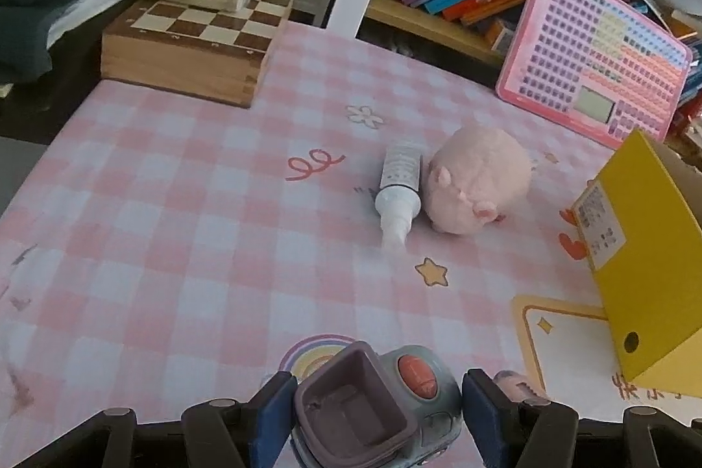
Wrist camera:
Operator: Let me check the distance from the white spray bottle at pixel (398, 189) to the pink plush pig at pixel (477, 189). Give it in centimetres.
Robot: Straight-line distance, the white spray bottle at pixel (398, 189) to the pink plush pig at pixel (477, 189): 6 centimetres.
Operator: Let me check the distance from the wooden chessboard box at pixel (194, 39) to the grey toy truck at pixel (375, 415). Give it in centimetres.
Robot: Straight-line distance, the wooden chessboard box at pixel (194, 39) to the grey toy truck at pixel (375, 415): 36 centimetres.
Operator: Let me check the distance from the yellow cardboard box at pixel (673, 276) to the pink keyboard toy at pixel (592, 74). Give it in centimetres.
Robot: Straight-line distance, the yellow cardboard box at pixel (673, 276) to the pink keyboard toy at pixel (592, 74): 42 centimetres.
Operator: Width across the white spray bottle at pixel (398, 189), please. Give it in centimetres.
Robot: Measured across, the white spray bottle at pixel (398, 189) comes to 3 centimetres.
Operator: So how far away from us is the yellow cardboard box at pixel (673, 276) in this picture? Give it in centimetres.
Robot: In camera coordinates, the yellow cardboard box at pixel (673, 276) has a depth of 33 centimetres.
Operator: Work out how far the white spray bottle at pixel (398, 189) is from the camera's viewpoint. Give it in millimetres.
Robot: The camera is separated from the white spray bottle at pixel (398, 189) by 349 millimetres.
